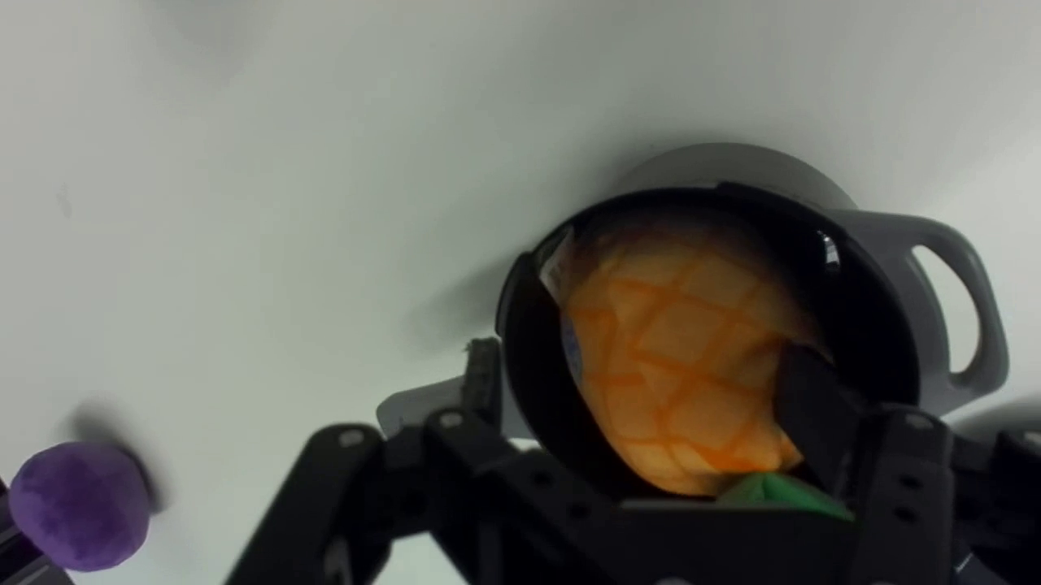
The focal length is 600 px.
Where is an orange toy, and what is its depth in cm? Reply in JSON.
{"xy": [685, 315], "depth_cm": 16.6}
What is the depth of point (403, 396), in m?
0.234
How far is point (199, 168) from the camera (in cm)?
30.7
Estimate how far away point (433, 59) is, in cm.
25.0
